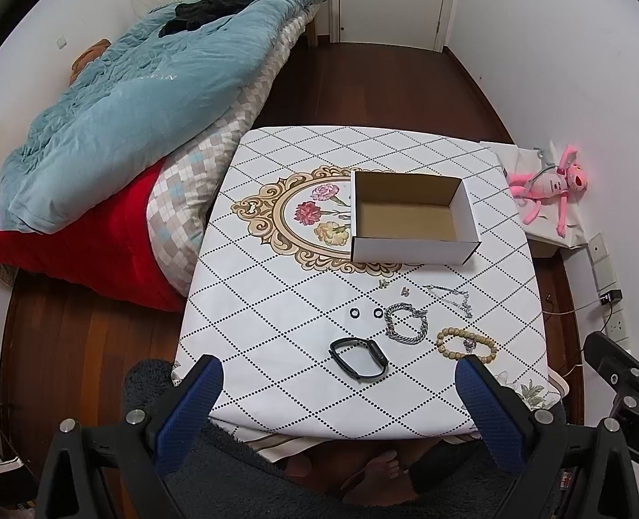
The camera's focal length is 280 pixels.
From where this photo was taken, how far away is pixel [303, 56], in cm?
about 167.0 cm
